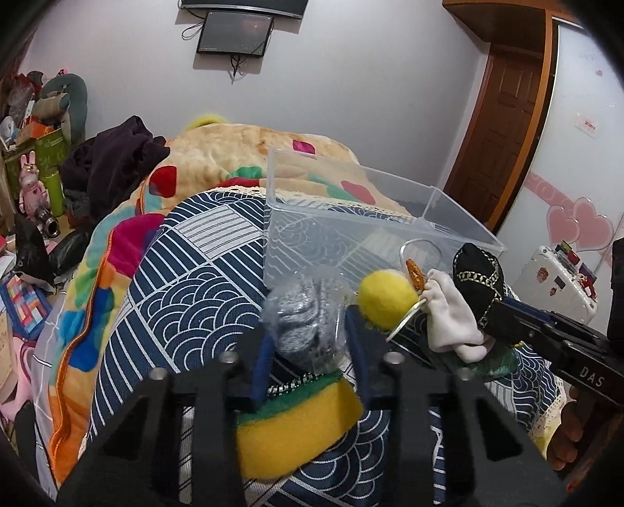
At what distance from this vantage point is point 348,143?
160.2 cm

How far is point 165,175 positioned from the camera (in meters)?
0.49

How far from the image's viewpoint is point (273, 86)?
3.903 feet

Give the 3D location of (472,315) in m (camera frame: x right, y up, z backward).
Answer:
(0.107, -0.042, -0.130)

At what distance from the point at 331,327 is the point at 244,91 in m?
1.50

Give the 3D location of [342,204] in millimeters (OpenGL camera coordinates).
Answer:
(44, 70, -346)

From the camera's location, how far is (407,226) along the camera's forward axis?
165 millimetres

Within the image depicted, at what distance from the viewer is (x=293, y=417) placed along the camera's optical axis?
0.08m

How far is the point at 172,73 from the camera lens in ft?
2.99

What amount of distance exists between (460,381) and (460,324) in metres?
0.09

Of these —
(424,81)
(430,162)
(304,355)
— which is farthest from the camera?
(430,162)

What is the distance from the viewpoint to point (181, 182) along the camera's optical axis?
508mm

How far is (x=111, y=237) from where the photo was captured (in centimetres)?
33.2

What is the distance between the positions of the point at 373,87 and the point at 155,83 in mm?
1425

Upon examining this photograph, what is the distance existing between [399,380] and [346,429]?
1.76 inches

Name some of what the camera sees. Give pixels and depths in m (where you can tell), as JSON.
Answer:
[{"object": "yellow ball", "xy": [384, 296], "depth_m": 0.155}, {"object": "colourful blanket", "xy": [234, 148], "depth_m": 0.624}, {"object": "clear plastic bin", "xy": [351, 218]}, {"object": "white cloth", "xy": [452, 316], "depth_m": 0.137}, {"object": "wooden door", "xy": [499, 117]}, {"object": "white suitcase", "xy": [562, 280]}]

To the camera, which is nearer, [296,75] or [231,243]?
[231,243]

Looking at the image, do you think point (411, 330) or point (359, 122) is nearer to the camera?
point (411, 330)
